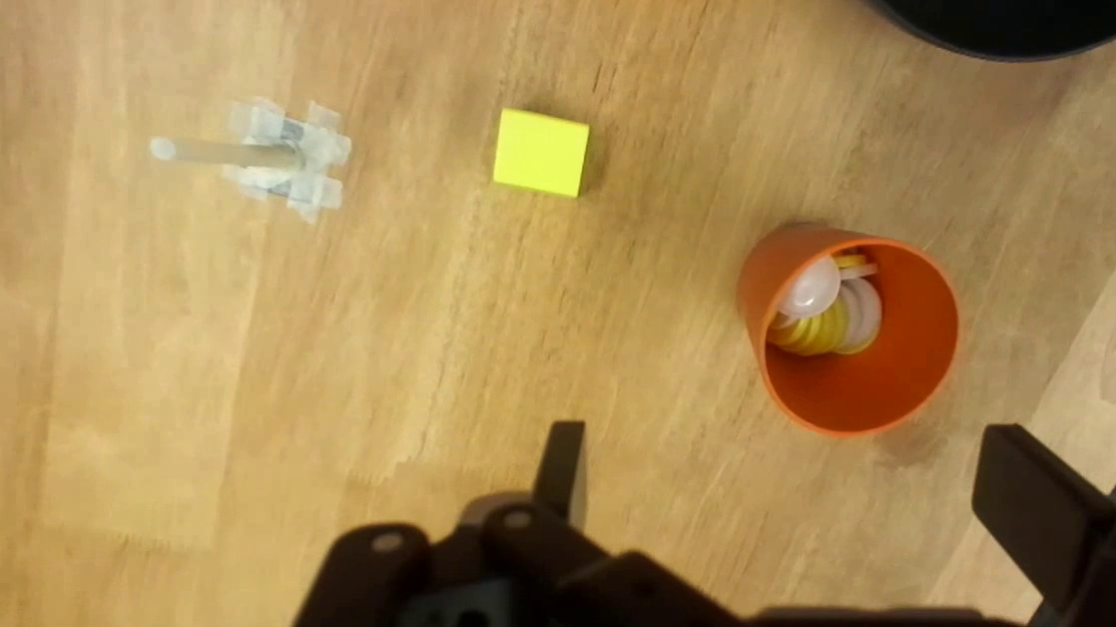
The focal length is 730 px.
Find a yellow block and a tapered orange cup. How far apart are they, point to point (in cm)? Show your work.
Yellow block: at (539, 163), depth ≈ 28.9 cm
Tapered orange cup: at (849, 395), depth ≈ 30.3 cm
Difference across the image ≈ 15.7 cm
Depth difference = 30.3 - 28.9 = 1.4 cm
Straight-line distance = √(difference across the image² + depth difference²) = √(15.7² + 1.4²) = 15.8 cm
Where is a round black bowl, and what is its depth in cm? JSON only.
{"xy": [1013, 31], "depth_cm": 26.7}
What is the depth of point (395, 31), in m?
0.29
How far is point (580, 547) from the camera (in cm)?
10.9
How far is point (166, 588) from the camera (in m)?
0.38
